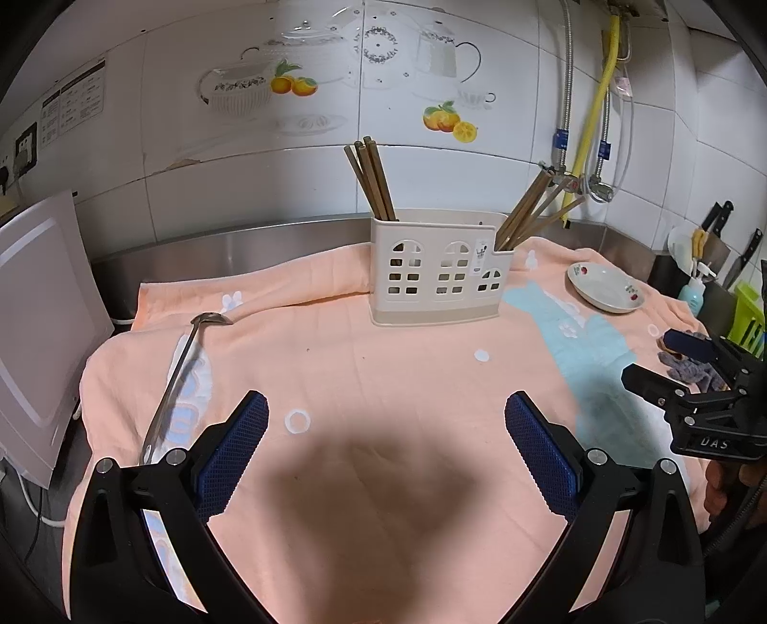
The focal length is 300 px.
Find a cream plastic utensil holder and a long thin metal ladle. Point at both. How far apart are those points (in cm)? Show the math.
Cream plastic utensil holder: at (435, 265), depth ≈ 35.1 cm
Long thin metal ladle: at (158, 425), depth ≈ 22.0 cm
Offset across the image ≈ 34.1 cm
Depth offset = 35.1 - 22.0 = 13.1 cm
Straight-line distance = √(offset across the image² + depth offset²) = √(34.1² + 13.1²) = 36.5 cm
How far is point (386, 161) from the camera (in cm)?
40.5
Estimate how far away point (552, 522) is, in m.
0.170
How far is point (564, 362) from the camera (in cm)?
34.0
